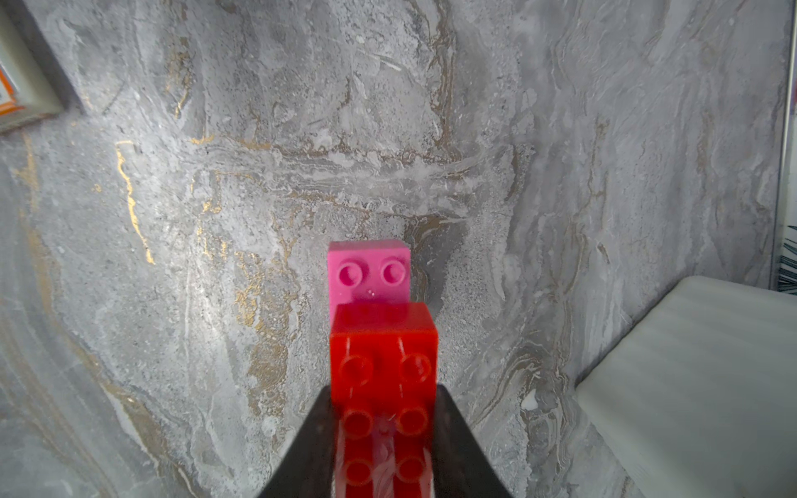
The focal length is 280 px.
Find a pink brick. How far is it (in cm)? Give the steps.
Position in the image: (366, 265)
Edge pixels: (328, 282), (409, 279)
Span in the image = sqrt((409 - 328)^2 + (282 - 279)^2) = 81 px
Real span: about 2.7 cm
Distance = focal length * real span / span in the image = 280 * 2.7 / 81 = 9.3 cm
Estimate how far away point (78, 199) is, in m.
0.161
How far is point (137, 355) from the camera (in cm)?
18.4
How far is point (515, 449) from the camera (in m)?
0.277
